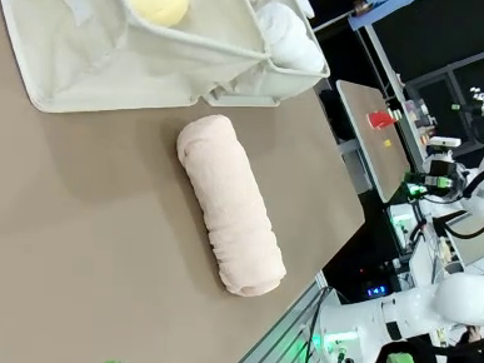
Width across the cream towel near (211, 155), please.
Just about 7.0 cm.
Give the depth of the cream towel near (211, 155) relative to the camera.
Its depth is about 50.6 cm.
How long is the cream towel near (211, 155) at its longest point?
Maybe 21.3 cm.
